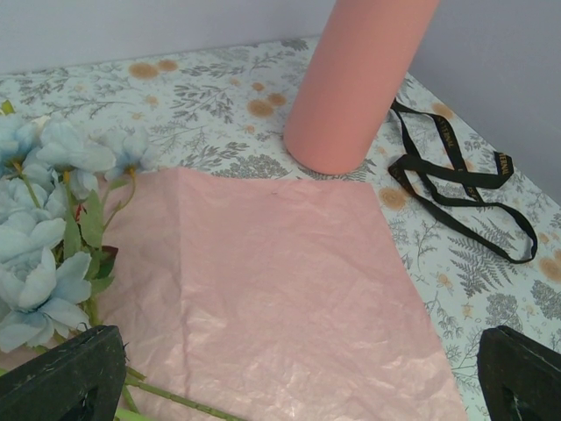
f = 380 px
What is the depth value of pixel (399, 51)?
I'd estimate 0.388 m.
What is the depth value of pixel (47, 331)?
I'd estimate 0.269 m.
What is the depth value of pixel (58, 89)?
I'd estimate 0.504 m.
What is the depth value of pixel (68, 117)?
I'd estimate 0.479 m.
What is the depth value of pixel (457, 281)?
I'd estimate 0.470 m.
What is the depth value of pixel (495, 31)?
I'd estimate 0.681 m.
